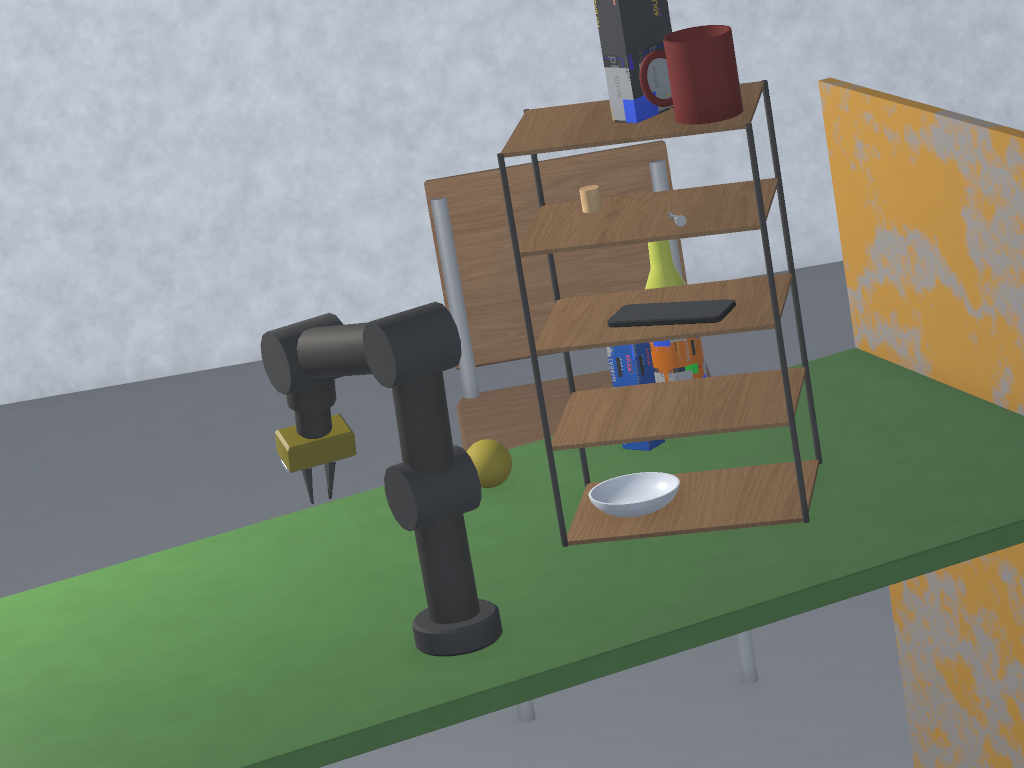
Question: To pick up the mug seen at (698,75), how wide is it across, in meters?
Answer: About 0.12 metres.

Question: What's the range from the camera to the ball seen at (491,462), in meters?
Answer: About 5.11 metres.

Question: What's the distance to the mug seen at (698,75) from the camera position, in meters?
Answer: About 4.68 metres.

